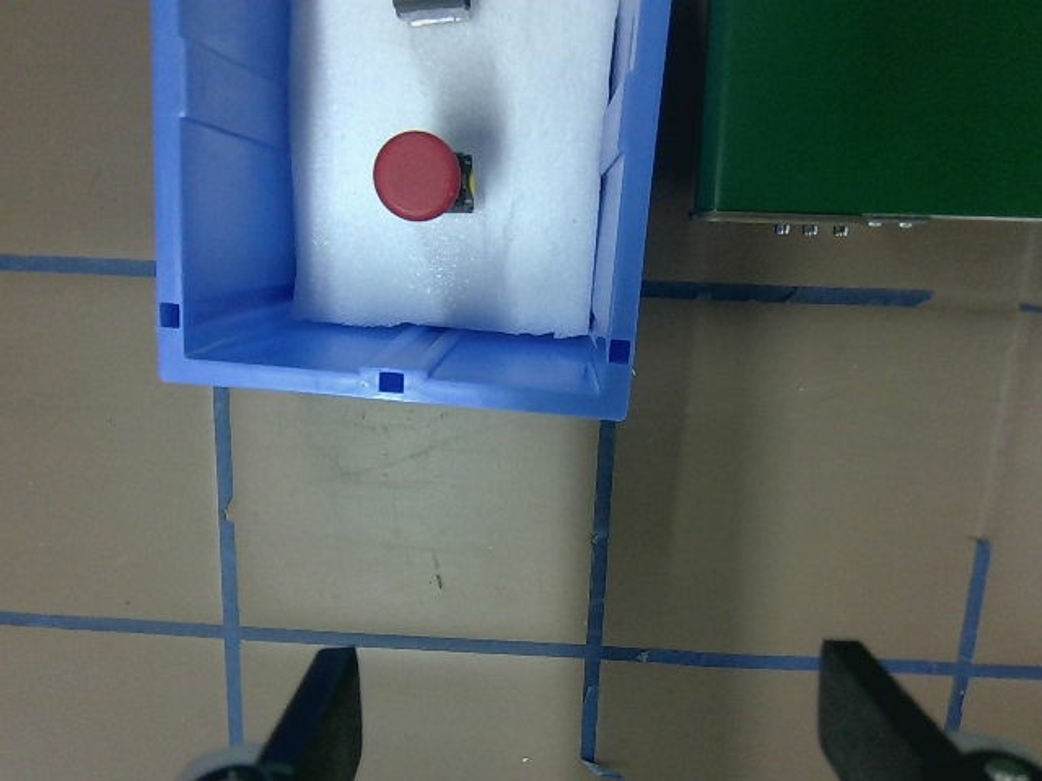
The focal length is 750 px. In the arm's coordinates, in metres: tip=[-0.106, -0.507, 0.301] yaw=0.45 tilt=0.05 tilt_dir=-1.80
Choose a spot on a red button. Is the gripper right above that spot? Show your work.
Red button: pixel (417, 178)
Going straight down, the gripper lands at: (566, 410)
Gap right in the image ≈ -0.065 m
Gap up in the image ≈ 0.126 m
Image right, in the arm's axes = (cos(yaw), sin(yaw)) = (cos(0.45), sin(0.45)) = (0.900, 0.435)
Image up, in the arm's axes = (-sin(yaw), cos(yaw)) = (-0.435, 0.900)
Move = gap right * image right + gap up * image up = -0.065 * (0.900, 0.435) + 0.126 * (-0.435, 0.900) = (-0.113, 0.085) m
New position = tip + move = (-0.106, -0.507) + (-0.113, 0.085) = (-0.219, -0.422) m
Distance to move = sqrt((-0.113)^2 + 0.085^2) = 0.141 m
Lined up (within 0.02 m)? 0.141 >= 0.02, so no
